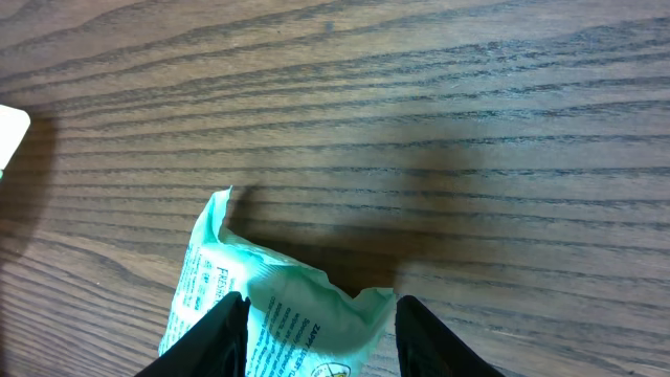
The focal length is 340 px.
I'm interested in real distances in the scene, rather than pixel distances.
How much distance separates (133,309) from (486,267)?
0.154 meters

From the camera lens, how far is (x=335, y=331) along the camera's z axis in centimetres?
9.8

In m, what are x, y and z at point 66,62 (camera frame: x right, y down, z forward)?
(-0.128, -0.060, 0.162)

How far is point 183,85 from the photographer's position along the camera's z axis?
0.472ft

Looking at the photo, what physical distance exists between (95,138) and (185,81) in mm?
57

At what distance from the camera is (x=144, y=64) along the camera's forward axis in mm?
149

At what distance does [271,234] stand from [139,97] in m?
0.087

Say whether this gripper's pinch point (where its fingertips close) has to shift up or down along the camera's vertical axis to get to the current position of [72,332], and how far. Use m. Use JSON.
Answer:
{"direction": "down", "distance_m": 0.039}

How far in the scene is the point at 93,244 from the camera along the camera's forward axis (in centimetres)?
16.3

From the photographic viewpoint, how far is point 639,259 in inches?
3.98

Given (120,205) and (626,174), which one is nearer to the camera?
(626,174)

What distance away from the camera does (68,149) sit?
16.5cm

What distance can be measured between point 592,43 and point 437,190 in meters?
0.064

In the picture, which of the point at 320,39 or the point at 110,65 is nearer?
the point at 320,39

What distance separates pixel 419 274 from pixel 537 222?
42 mm

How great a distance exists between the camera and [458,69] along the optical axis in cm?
11.3

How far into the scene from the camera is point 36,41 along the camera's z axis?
167 millimetres

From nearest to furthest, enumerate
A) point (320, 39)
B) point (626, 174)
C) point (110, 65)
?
point (626, 174), point (320, 39), point (110, 65)

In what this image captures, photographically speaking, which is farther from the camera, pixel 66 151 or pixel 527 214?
pixel 66 151

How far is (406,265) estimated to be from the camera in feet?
0.396

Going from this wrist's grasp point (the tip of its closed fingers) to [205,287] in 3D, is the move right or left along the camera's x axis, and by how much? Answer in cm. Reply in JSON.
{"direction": "left", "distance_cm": 4.1}

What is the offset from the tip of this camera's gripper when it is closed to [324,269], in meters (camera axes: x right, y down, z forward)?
(-0.003, -0.003, 0.035)

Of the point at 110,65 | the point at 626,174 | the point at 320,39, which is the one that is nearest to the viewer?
the point at 626,174

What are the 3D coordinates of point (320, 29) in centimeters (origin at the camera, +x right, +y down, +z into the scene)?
(-0.4, -5.8, 12.6)

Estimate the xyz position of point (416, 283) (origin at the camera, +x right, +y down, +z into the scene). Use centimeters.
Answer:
(3.0, 3.4, 12.0)

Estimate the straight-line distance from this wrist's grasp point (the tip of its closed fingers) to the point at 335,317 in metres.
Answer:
0.006
